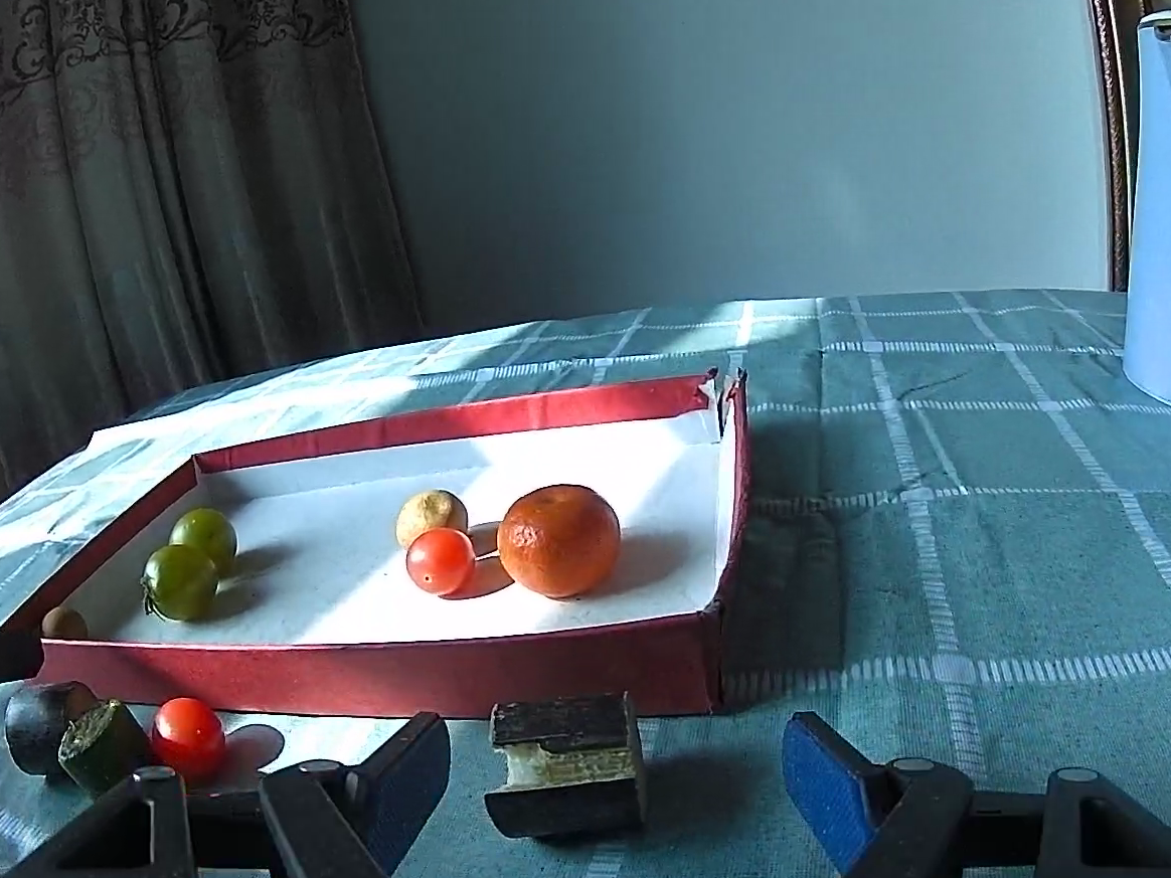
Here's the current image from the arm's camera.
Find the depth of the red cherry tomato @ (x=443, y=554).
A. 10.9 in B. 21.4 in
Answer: A. 10.9 in
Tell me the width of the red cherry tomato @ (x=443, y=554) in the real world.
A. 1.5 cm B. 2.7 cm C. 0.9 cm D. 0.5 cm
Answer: B. 2.7 cm
